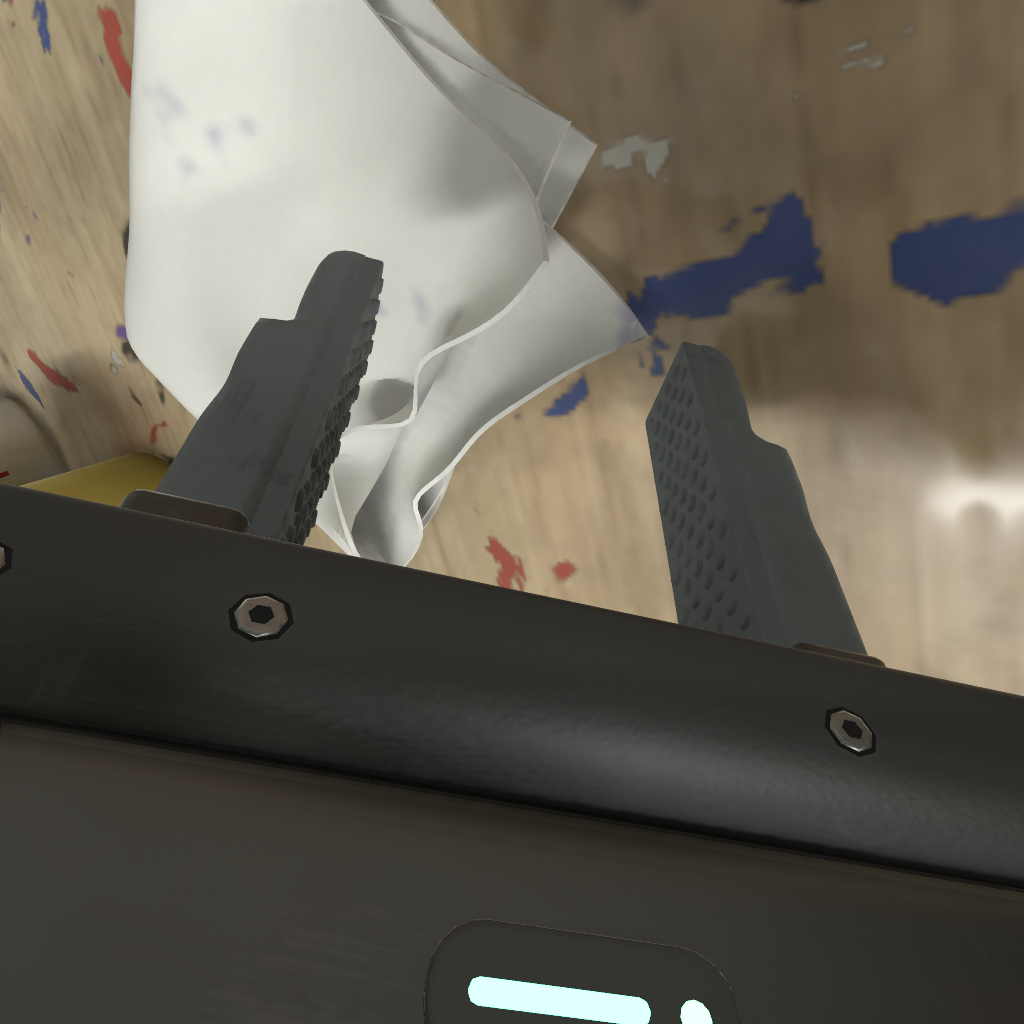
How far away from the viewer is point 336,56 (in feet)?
0.564

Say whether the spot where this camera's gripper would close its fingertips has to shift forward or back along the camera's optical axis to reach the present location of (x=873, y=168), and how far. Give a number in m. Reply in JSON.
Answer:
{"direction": "back", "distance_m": 0.020}

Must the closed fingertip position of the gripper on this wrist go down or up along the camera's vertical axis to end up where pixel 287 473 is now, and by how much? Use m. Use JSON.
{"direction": "down", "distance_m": 0.027}

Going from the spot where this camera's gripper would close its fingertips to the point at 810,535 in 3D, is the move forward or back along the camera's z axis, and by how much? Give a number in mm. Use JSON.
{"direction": "back", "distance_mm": 40}

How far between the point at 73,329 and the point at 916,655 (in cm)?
31.3

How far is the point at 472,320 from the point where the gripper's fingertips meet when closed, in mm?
25

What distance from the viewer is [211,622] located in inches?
2.29

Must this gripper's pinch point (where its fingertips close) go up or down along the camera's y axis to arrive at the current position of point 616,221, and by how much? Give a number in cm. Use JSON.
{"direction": "up", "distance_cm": 2.8}

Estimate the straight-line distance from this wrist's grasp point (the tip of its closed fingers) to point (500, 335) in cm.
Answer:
3.4

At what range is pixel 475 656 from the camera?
62 mm

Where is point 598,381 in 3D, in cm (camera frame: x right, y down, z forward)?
(2.0, -3.0, 17.7)

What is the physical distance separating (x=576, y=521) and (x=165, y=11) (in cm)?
15.3

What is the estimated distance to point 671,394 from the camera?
5.67 inches

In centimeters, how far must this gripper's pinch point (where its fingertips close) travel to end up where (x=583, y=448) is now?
4.5

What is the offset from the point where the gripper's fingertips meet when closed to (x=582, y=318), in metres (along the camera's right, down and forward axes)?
(0.013, -0.009, 0.016)

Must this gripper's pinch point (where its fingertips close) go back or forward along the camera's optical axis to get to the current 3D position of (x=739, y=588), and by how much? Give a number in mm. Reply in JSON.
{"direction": "back", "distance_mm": 48}

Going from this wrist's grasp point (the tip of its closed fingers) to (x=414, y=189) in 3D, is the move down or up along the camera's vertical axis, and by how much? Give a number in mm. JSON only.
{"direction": "up", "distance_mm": 42}

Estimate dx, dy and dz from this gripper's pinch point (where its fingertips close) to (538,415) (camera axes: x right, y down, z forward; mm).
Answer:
(4, 8, 42)

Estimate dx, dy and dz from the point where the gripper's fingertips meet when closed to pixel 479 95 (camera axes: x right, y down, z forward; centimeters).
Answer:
(-0.9, -5.4, 1.1)

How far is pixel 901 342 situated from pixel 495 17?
10.1 centimetres
